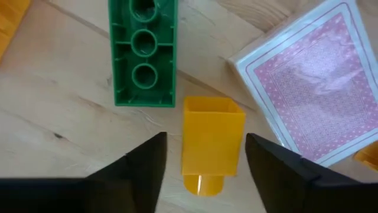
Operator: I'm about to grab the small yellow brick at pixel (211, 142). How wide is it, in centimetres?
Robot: 3.0 cm
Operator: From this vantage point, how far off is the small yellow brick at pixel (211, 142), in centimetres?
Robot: 9.8 cm
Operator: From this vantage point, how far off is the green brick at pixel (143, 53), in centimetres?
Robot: 9.5 cm
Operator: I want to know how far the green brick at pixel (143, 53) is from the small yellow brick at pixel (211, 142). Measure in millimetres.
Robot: 56 mm
